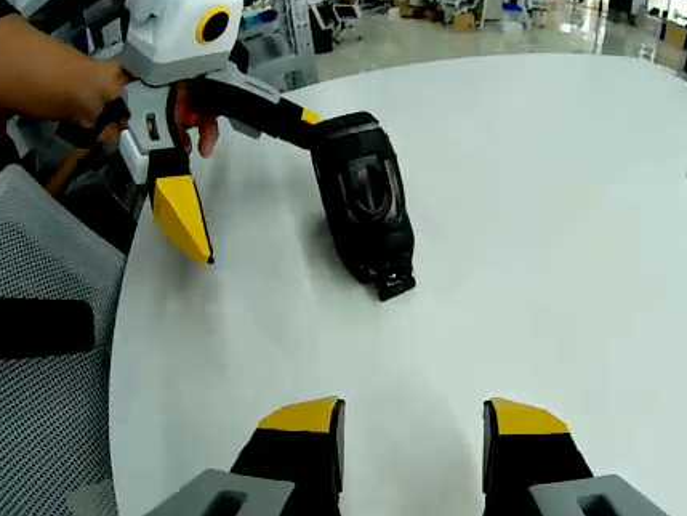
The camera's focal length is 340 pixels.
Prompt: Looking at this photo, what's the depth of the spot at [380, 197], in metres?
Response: 0.187 m

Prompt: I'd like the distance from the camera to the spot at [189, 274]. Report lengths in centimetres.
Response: 25.2 cm

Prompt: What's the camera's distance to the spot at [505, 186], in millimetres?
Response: 245 mm

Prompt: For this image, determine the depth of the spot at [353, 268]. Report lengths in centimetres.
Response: 21.3 cm

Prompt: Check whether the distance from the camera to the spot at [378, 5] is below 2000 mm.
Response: no

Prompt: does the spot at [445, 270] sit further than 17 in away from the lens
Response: no

